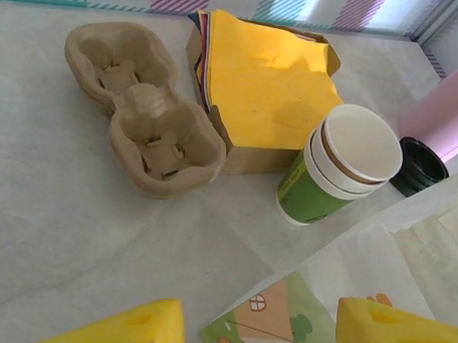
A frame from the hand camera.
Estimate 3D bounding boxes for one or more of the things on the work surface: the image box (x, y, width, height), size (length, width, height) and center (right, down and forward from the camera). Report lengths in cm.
- cardboard cup carrier: [276, 104, 126, 121], [8.2, 7.8, 14.3], [10.6, 0.7, 43.0] cm
- green paper cup: [277, 145, 89, 80], [7.1, 1.9, 9.8], [8.1, 3.2, 43.2] cm
- cardboard cup carrier: [64, 22, 162, 177], [21.1, 10.4, 6.3], [-9.5, -5.9, 43.6] cm

